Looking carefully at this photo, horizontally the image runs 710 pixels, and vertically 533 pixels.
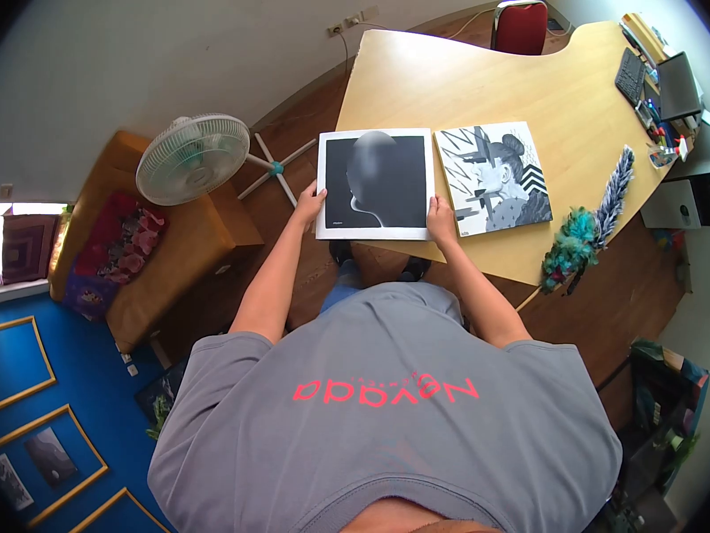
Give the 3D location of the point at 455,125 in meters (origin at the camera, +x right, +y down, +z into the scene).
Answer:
(0.288, -0.403, 0.670)

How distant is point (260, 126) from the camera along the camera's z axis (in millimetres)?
1437

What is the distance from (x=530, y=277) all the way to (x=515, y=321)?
35.3cm

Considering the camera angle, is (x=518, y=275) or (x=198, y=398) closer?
(x=198, y=398)

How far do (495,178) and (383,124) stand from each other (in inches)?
13.67

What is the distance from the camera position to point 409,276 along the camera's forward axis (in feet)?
4.539

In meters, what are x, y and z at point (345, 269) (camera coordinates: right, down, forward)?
(-0.051, 0.017, 1.395)

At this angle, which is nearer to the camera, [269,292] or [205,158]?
[269,292]

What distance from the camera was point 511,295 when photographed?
1.441m

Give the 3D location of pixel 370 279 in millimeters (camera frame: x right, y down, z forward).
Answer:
(76, 67, 1366)

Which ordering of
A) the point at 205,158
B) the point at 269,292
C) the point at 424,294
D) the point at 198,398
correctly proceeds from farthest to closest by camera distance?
the point at 205,158 > the point at 424,294 > the point at 269,292 > the point at 198,398

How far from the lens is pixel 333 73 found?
134.1 cm

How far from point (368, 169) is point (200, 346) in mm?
551

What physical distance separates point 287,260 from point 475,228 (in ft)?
1.565

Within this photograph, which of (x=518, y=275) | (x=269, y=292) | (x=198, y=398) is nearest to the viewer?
(x=198, y=398)

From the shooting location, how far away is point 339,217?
0.674 m

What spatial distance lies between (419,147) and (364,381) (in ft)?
1.924

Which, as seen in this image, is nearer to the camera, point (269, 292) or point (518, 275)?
point (269, 292)

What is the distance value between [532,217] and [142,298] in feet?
5.947

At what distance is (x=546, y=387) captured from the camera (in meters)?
0.210

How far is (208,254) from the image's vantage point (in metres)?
1.170

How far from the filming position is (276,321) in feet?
1.369

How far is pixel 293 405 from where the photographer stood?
22.0 cm
